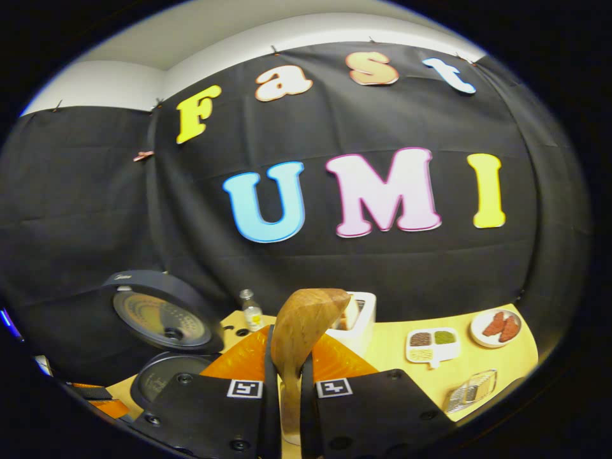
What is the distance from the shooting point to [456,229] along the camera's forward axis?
0.600 m

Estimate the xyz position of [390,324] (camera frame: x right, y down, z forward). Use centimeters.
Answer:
(30.3, 36.9, 59.2)

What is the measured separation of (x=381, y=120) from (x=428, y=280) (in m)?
0.685

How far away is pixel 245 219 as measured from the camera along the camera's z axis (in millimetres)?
798

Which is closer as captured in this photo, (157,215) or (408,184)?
(408,184)

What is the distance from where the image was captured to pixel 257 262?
81.2cm

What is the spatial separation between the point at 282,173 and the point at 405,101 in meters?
0.618

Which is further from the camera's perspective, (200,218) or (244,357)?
(200,218)

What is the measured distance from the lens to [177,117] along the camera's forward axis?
88.2 cm

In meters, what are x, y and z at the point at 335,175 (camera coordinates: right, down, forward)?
(0.107, -0.215, 0.690)

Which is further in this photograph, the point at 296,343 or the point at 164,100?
the point at 164,100

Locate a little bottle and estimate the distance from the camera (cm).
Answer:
(252, 310), 61.9 cm

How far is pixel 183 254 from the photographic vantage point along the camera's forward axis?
3.097 ft

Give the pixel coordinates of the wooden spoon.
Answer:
(301, 338)

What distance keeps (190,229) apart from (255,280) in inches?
17.91

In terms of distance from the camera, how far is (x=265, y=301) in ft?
2.683

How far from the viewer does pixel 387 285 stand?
0.683m

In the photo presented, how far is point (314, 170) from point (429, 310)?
2.511 ft

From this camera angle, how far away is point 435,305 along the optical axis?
640 millimetres
